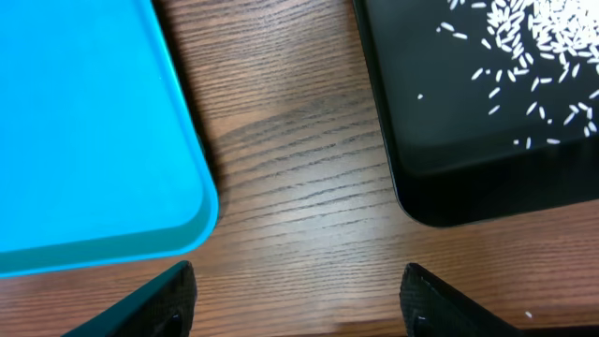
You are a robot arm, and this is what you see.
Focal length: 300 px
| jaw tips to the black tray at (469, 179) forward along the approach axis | 3 inches. |
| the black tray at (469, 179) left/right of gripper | Right. |
